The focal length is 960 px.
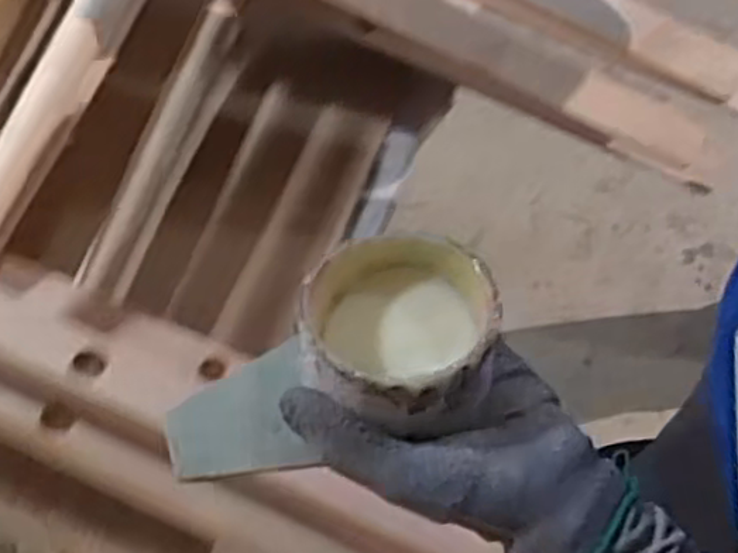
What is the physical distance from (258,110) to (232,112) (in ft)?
0.087

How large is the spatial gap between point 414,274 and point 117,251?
30.9 centimetres

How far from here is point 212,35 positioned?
679mm

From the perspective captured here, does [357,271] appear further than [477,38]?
No

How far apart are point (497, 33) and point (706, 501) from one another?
1.124ft

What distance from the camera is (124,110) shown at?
30.33 inches

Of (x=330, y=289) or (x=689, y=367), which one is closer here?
(x=330, y=289)

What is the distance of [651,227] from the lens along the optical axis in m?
1.500

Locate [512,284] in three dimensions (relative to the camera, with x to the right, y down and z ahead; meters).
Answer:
(0.228, 0.012, 1.510)

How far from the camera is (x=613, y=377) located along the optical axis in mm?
1463

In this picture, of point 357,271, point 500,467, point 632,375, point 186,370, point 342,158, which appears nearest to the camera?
point 500,467

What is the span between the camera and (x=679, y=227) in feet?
4.911

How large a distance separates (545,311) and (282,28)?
2.733 ft

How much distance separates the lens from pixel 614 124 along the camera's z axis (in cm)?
67.6

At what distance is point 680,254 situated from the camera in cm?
149.4

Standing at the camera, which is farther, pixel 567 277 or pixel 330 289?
pixel 567 277

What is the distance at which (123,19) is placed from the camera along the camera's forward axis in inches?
24.77

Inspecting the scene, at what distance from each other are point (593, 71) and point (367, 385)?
37.2 centimetres

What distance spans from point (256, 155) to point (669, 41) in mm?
317

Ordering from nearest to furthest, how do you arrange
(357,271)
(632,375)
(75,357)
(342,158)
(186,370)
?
(357,271) < (75,357) < (186,370) < (342,158) < (632,375)

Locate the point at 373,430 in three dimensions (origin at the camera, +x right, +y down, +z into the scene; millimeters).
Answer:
(2, 62, 383)

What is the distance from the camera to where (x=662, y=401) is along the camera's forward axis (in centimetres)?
144.5

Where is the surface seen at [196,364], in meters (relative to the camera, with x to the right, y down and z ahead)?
(-0.113, 0.058, 0.636)
